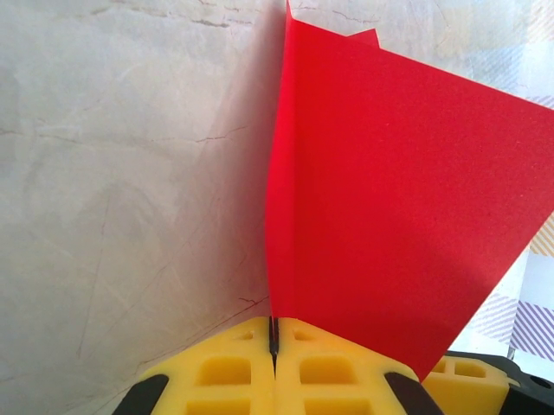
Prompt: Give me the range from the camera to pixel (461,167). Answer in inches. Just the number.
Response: 3.8

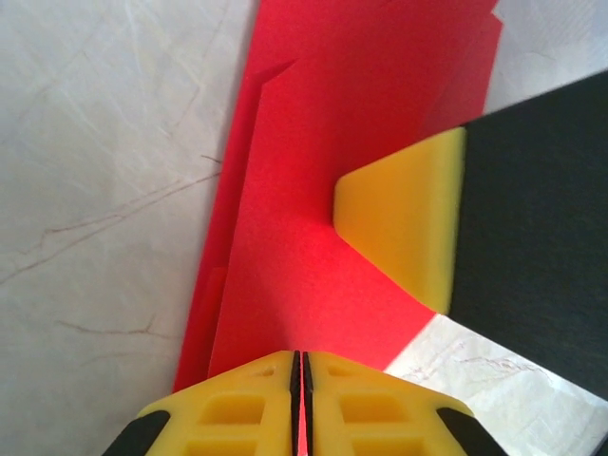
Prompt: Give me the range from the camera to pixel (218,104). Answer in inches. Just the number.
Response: 3.1

